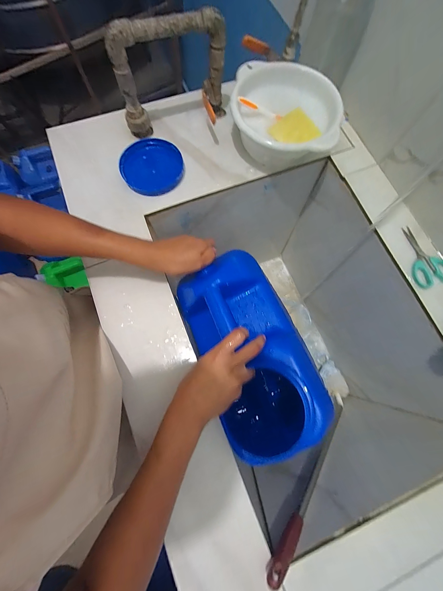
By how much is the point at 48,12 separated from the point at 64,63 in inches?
6.17

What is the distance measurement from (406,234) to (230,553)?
1.950 ft

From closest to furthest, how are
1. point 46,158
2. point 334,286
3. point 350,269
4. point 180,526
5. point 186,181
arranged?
point 180,526, point 186,181, point 350,269, point 334,286, point 46,158

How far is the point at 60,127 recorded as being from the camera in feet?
1.66

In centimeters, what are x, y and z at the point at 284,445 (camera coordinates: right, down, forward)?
(7.6, 18.2, 29.4)

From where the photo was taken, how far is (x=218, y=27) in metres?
0.38

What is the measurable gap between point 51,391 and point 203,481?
0.838ft

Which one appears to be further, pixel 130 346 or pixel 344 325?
pixel 344 325

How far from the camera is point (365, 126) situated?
0.50 m

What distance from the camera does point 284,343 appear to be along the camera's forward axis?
0.36 m

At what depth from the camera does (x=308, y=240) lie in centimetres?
68.3

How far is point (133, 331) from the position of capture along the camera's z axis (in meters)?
0.41

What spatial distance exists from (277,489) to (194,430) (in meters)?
0.31

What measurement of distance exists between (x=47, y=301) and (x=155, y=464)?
0.23m

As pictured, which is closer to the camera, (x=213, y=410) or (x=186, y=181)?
(x=213, y=410)

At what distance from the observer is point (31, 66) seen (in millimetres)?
1023

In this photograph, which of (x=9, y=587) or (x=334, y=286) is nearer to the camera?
(x=9, y=587)

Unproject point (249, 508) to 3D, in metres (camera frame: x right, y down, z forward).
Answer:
(0.040, 0.303, 0.343)

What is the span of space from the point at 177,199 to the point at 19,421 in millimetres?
410

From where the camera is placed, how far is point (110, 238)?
1.075ft

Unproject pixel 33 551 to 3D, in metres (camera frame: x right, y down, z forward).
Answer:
(-0.129, 0.176, 0.166)

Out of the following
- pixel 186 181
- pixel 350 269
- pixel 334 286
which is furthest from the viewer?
pixel 334 286

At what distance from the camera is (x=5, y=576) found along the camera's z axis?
150 millimetres
